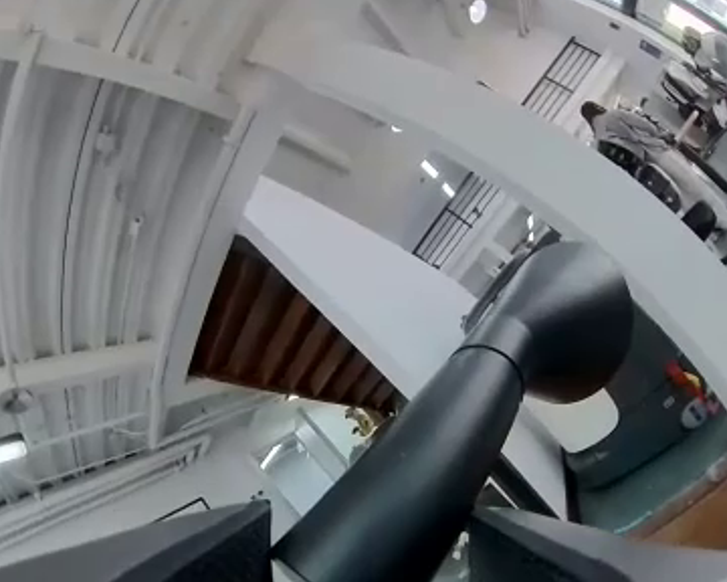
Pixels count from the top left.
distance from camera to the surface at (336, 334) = 2.76 m
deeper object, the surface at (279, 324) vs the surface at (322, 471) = The surface at (322, 471)
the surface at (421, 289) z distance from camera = 2.61 m
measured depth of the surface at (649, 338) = 0.96 m
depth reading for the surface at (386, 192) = 7.36 m
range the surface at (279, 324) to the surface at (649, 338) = 2.45 m
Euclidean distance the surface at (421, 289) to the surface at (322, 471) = 2.93 m
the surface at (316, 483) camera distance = 3.51 m
